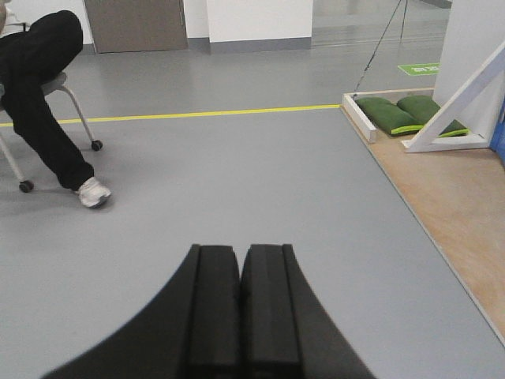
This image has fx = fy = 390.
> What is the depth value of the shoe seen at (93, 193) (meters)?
about 1.686 m
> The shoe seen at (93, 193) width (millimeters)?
about 111 mm
